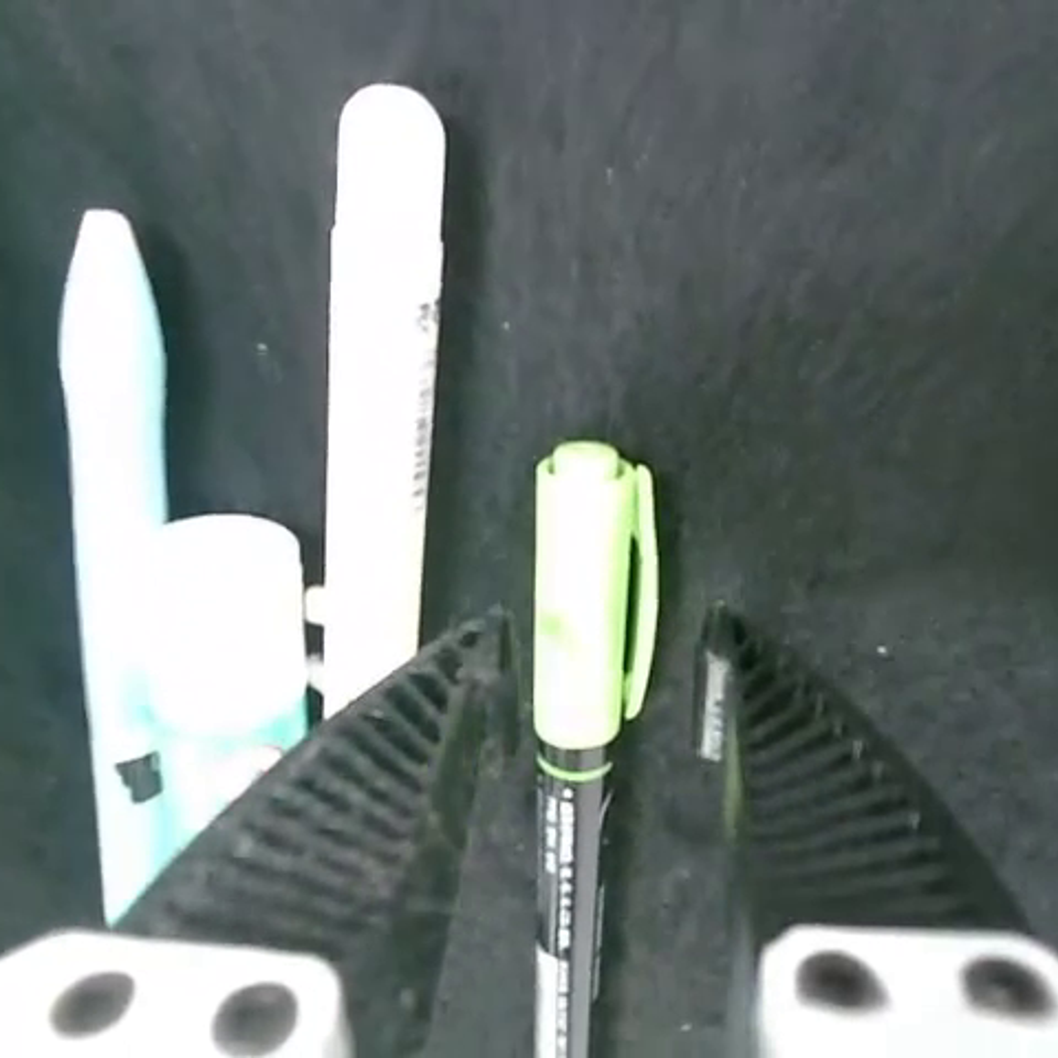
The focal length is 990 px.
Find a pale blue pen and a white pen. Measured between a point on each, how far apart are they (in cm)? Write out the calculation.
Pale blue pen: at (109, 422), depth ≈ 12.6 cm
White pen: at (386, 331), depth ≈ 11.9 cm
Offset in the image plane ≈ 3.8 cm
Depth offset = 12.6 - 11.9 = 0.7 cm
Distance = sqrt(offset in the image plane^2 + depth offset^2) = sqrt(3.8^2 + 0.7^2) = 3.9 cm
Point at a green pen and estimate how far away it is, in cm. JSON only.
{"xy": [594, 583], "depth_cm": 12.5}
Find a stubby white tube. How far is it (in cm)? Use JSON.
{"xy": [232, 620], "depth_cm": 13.0}
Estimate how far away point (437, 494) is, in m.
0.14
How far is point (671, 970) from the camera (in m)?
0.17
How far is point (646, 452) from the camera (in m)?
0.13
